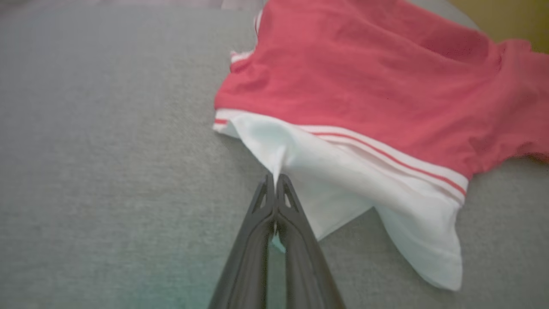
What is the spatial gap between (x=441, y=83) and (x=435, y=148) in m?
0.09

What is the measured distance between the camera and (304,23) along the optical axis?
0.507 ft

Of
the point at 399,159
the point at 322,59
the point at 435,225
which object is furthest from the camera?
the point at 322,59

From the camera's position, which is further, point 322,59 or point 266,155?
point 322,59

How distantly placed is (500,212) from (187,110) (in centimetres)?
22.4

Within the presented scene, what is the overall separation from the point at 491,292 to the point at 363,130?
117 mm

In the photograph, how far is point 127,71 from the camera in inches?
6.52

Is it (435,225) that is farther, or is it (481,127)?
(481,127)

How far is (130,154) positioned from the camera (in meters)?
0.12

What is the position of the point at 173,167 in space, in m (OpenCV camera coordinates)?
(-0.060, 0.002, 0.122)

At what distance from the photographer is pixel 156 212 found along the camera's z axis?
108 mm

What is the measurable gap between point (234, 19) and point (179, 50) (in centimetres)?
9.8

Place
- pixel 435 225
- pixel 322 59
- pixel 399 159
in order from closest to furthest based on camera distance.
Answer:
pixel 435 225 < pixel 399 159 < pixel 322 59

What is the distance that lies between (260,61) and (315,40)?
4.3cm

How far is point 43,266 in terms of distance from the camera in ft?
0.30

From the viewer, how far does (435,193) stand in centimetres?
11.4

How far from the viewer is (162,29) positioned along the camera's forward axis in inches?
8.37

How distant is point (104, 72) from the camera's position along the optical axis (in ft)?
0.53

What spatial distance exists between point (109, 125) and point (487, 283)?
0.25 metres

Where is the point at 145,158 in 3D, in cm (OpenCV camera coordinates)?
(-7.7, -0.3, 12.3)

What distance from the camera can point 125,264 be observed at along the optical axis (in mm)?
95

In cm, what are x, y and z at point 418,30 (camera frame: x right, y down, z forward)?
(14.4, -13.3, 20.1)
